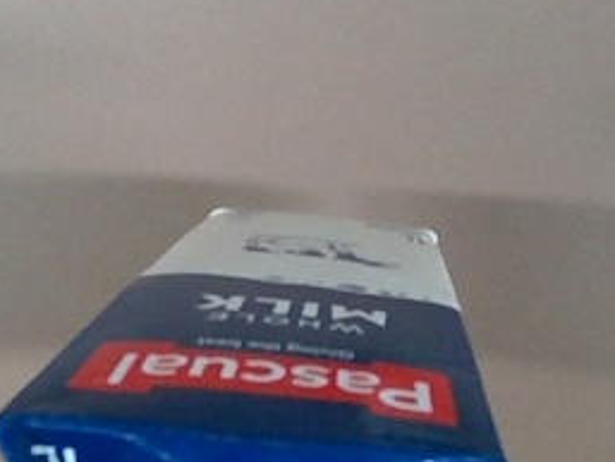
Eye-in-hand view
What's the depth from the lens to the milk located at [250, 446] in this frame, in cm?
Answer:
Roughly 10.7 centimetres
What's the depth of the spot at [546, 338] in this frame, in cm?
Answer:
Roughly 44.5 centimetres
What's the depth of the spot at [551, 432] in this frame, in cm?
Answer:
Roughly 46.0 centimetres
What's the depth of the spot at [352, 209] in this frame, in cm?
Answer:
Roughly 43.0 centimetres
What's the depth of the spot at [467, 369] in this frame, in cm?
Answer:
Roughly 13.8 centimetres
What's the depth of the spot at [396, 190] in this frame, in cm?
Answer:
Roughly 42.6 centimetres
